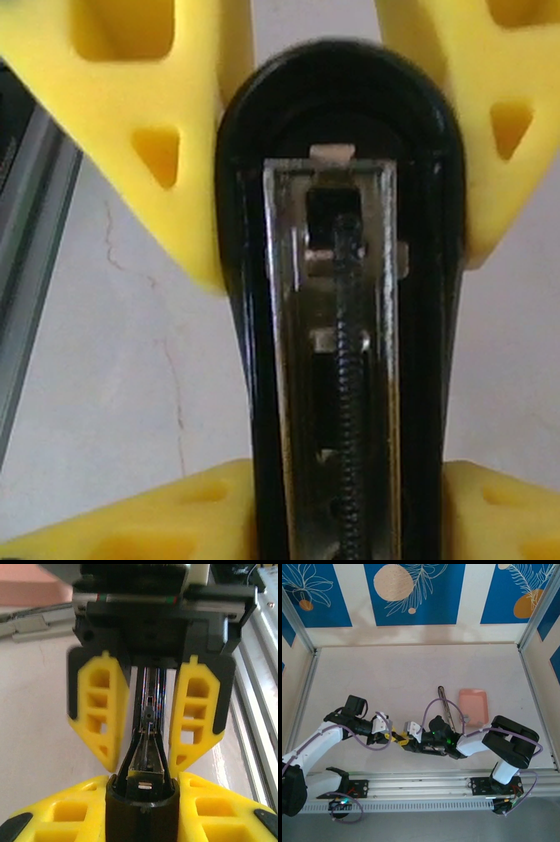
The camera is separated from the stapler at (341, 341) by 69 millimetres.
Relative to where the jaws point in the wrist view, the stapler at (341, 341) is 33 millimetres up.
